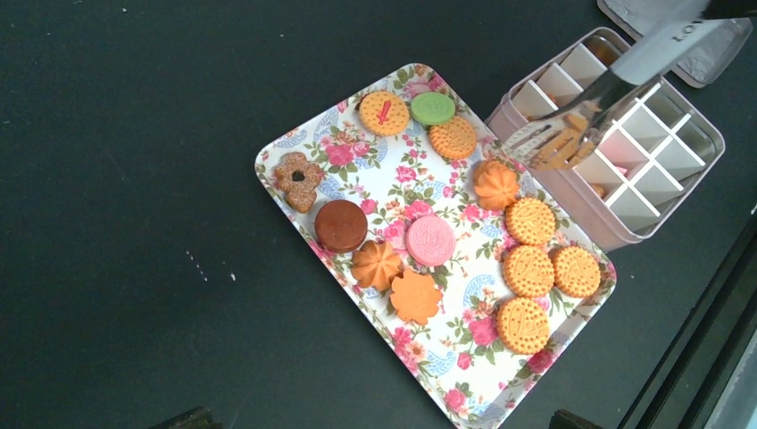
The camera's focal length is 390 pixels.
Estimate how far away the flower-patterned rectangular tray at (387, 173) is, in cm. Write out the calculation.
Real size ≈ 29.6 cm
Opposite edges: (337, 104), (549, 365)
Size in the image = √((549 − 337)² + (365 − 104)²) = 336 px
Depth = focal length × real size / size in the image = 390 × 29.6 / 336 = 34.4 cm
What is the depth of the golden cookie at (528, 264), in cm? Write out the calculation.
Real size ≈ 4.6 cm
Opposite edges: (528, 246), (528, 297)
Size in the image = 297 − 246 = 51 px
Depth = focal length × real size / size in the image = 390 × 4.6 / 51 = 35.2 cm
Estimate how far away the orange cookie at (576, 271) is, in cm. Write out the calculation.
Real size ≈ 4.7 cm
Opposite edges: (573, 245), (580, 297)
Size in the image = √((580 − 573)² + (297 − 245)²) = 52 px
Depth = focal length × real size / size in the image = 390 × 4.7 / 52 = 35.2 cm
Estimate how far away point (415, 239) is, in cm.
34.1
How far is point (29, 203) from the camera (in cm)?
30.0
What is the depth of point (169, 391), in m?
0.276
